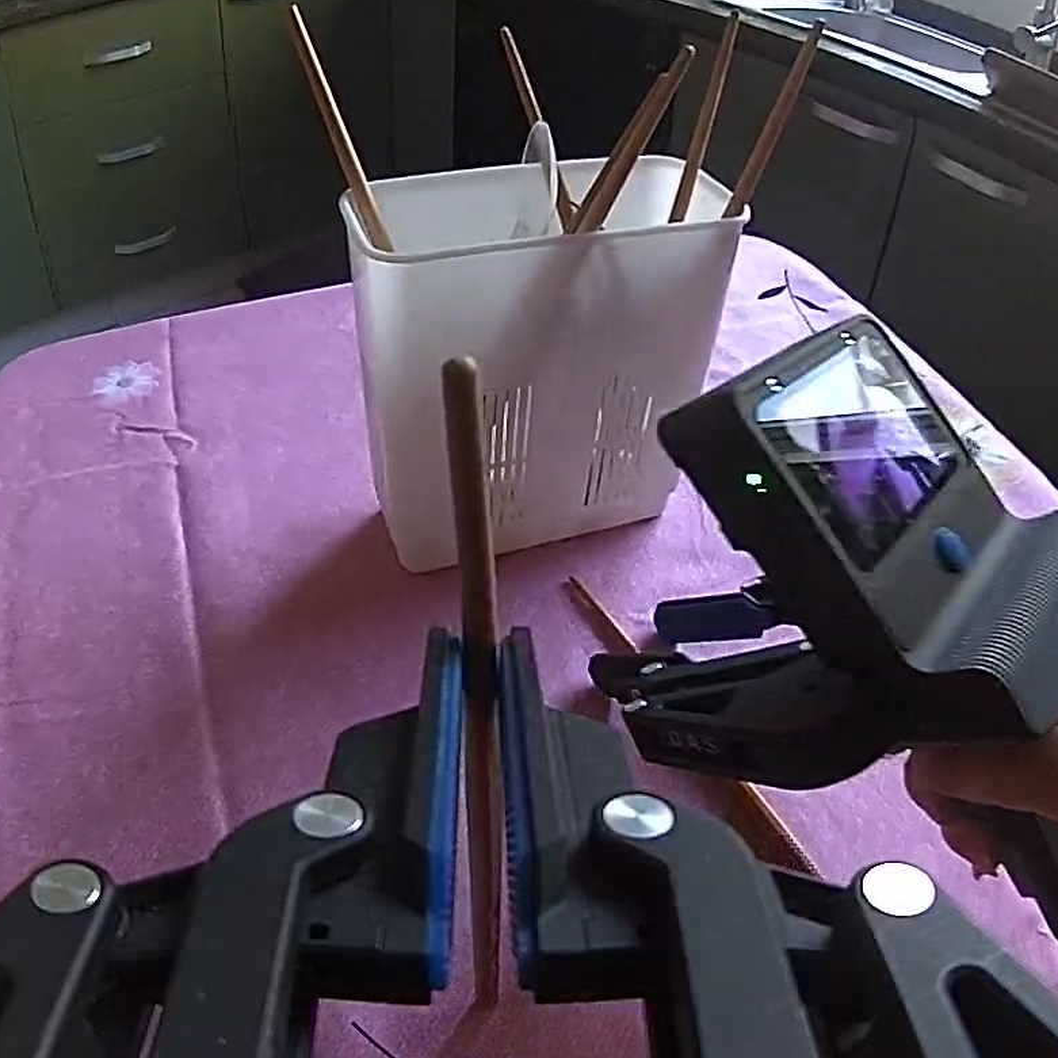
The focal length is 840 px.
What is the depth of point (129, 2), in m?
1.398
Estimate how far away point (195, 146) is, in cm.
168.4
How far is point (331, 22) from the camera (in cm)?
167.2
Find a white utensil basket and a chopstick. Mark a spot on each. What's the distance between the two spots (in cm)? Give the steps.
White utensil basket: pixel (592, 336), depth ≈ 30.1 cm
Chopstick: pixel (359, 188), depth ≈ 28.9 cm
Gap in the image plane ≈ 10.0 cm
Depth gap = 30.1 - 28.9 = 1.2 cm
Distance = sqrt(gap in the image plane^2 + depth gap^2) = sqrt(10.0^2 + 1.2^2) = 10.1 cm
